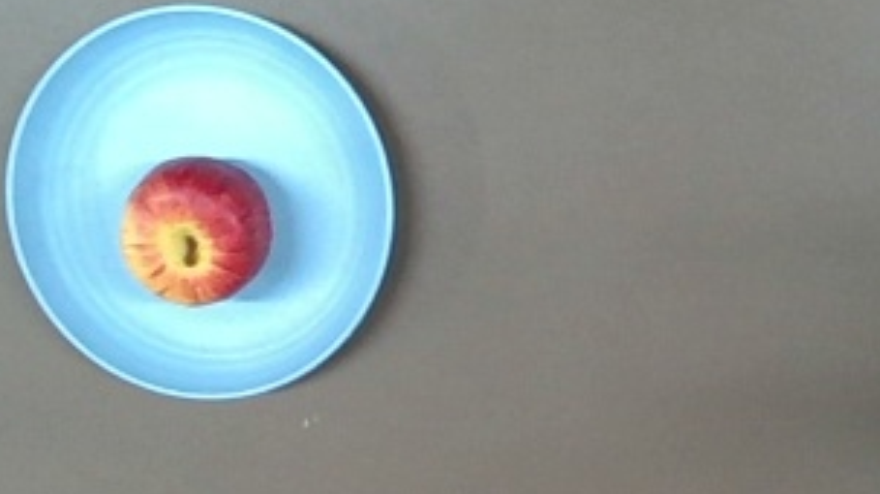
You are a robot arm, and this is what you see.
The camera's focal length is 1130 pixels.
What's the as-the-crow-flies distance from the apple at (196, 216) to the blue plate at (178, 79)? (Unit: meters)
0.090
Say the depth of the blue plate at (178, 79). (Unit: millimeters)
571
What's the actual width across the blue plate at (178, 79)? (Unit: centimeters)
19.8
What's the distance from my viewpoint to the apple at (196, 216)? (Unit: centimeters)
52.5
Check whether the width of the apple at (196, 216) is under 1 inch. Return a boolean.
false
